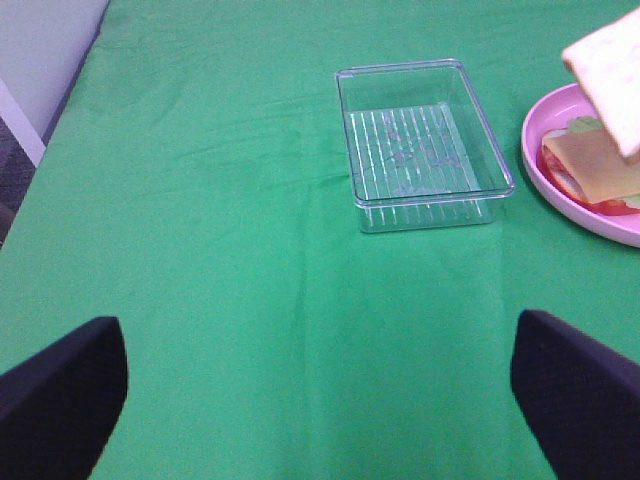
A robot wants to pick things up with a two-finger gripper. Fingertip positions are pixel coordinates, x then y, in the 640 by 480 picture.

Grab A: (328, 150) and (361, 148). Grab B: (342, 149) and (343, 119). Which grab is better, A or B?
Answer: A

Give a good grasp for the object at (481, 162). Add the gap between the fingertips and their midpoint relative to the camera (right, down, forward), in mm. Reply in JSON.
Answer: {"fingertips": [[451, 143], [503, 143]], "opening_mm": 48, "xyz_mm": [155, -72, 481]}

